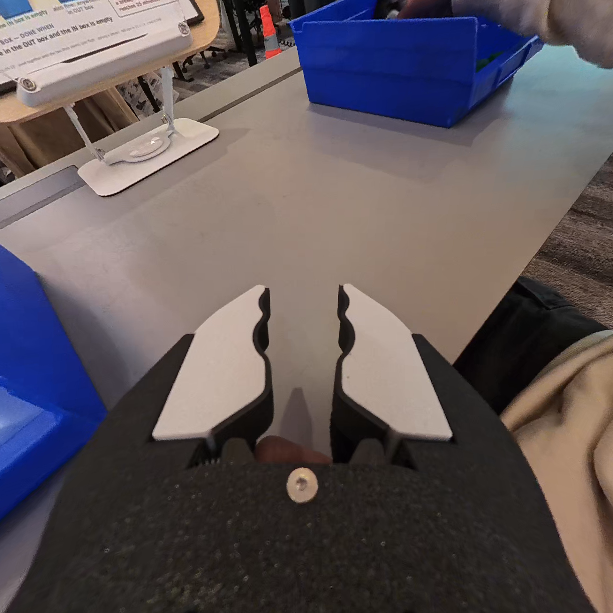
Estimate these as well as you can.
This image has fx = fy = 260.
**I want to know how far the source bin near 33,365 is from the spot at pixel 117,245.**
21cm

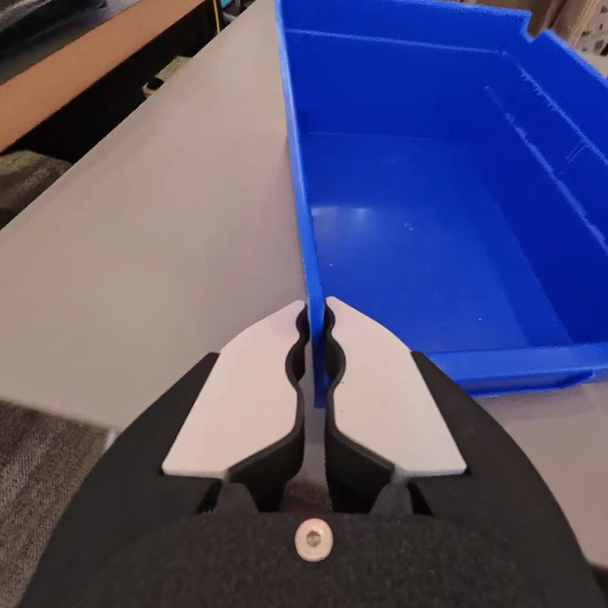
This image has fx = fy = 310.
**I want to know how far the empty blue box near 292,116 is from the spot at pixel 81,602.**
19cm

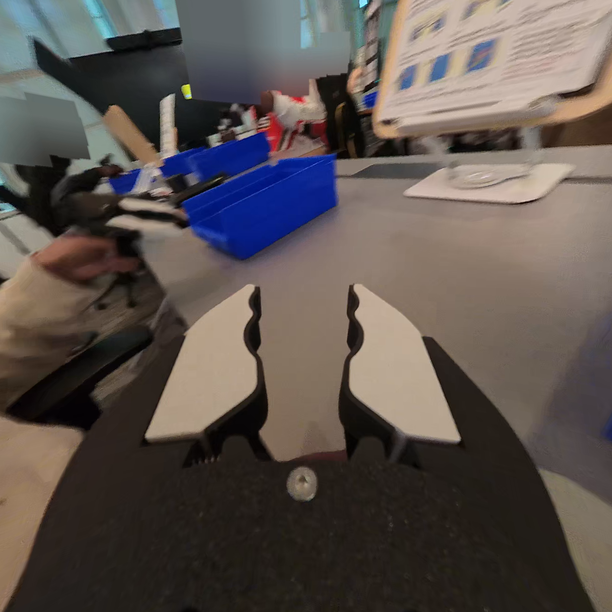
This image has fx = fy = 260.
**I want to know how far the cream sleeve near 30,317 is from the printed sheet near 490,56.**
70cm

